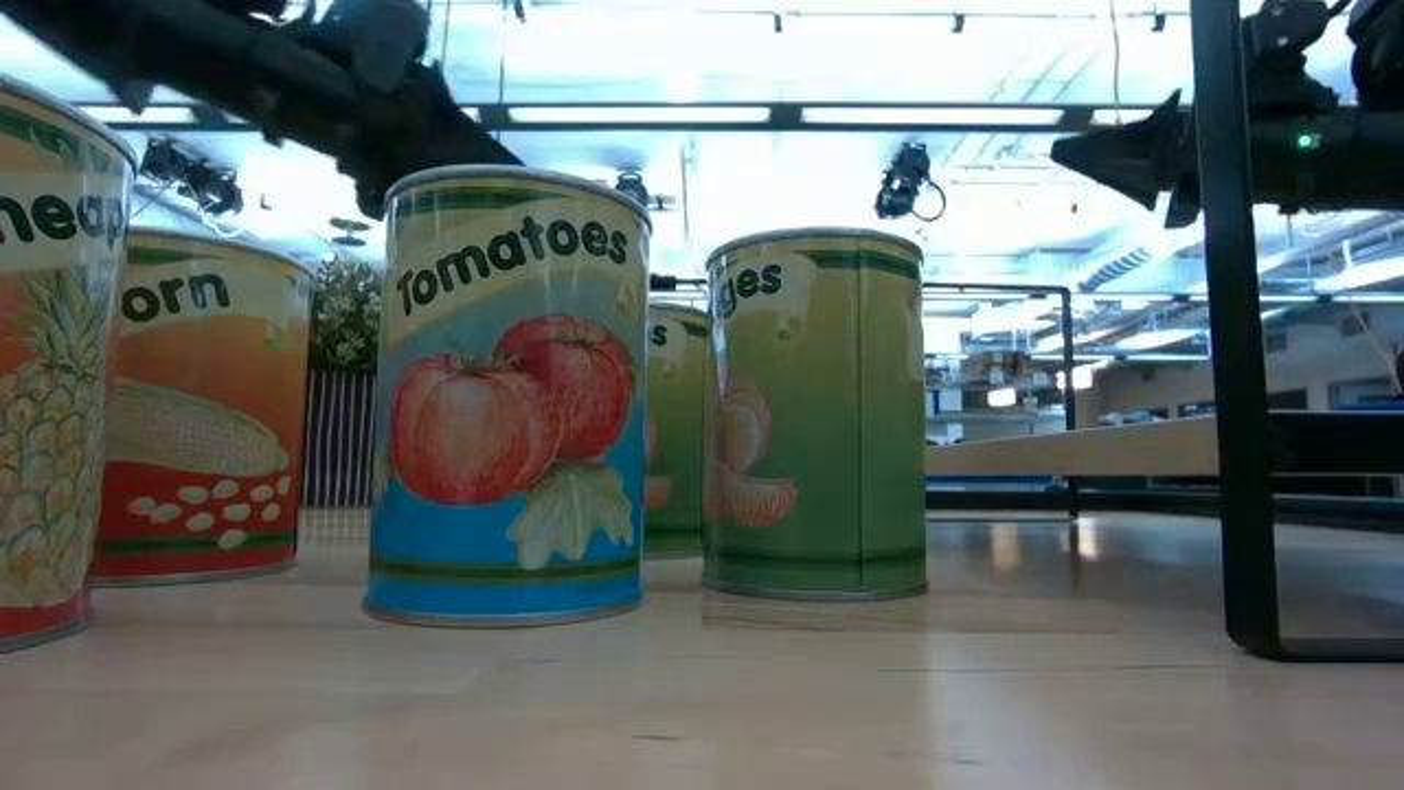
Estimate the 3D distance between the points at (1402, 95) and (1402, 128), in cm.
3.4
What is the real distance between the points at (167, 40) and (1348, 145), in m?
0.642
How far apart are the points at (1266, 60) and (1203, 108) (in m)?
0.079
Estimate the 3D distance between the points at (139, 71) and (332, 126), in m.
0.097
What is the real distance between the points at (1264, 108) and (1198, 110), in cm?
8.0
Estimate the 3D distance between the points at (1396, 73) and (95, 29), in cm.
72.1
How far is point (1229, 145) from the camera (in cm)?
37.6
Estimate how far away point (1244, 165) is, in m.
0.424
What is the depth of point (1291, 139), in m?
0.411
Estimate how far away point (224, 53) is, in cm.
38.3
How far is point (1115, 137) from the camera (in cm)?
46.6
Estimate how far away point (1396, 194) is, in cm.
39.6
